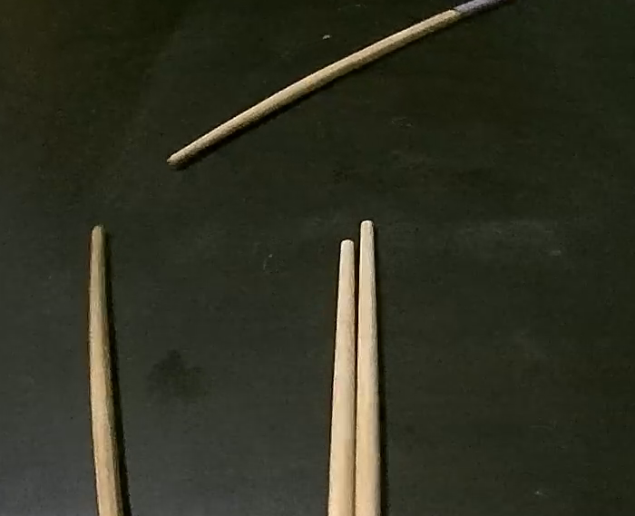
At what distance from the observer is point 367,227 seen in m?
0.246

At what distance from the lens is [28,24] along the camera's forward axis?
412 millimetres

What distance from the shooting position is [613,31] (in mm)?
337

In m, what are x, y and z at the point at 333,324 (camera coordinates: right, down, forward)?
(0.005, 0.022, 0.220)

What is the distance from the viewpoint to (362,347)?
0.211 metres

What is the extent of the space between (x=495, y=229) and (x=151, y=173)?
143 mm

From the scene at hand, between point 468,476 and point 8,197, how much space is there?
23.4 centimetres

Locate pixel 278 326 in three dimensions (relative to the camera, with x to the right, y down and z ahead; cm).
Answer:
(-1.3, 2.3, 22.2)

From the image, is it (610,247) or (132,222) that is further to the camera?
(132,222)

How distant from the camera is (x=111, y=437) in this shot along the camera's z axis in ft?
0.656

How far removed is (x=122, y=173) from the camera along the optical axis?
28.6 cm

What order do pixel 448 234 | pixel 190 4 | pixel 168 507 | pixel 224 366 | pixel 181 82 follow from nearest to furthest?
pixel 168 507, pixel 224 366, pixel 448 234, pixel 181 82, pixel 190 4

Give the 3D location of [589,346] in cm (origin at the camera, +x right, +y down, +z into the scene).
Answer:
(8.8, 2.6, 20.5)

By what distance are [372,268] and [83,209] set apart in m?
0.127

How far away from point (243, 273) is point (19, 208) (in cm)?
12.0

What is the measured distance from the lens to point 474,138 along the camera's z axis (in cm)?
27.7

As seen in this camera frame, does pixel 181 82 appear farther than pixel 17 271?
Yes

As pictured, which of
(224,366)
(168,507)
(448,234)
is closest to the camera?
(168,507)

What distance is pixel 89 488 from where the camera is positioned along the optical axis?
0.626ft

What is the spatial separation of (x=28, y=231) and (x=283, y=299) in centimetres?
12.2

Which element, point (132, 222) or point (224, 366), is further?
point (132, 222)

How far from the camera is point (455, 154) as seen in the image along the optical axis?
271mm

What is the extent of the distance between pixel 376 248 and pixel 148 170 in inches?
4.29
